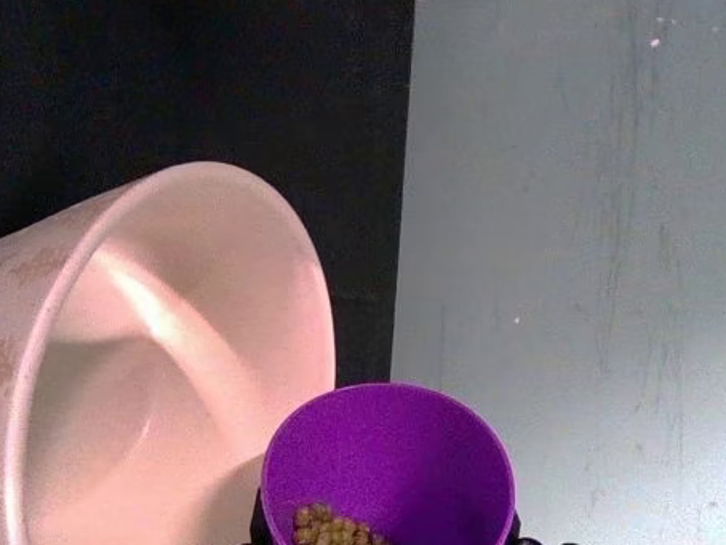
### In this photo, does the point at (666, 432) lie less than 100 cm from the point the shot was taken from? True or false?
true

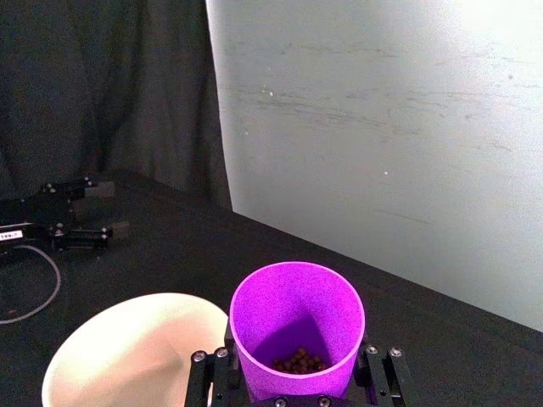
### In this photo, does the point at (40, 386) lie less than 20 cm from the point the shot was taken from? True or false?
false

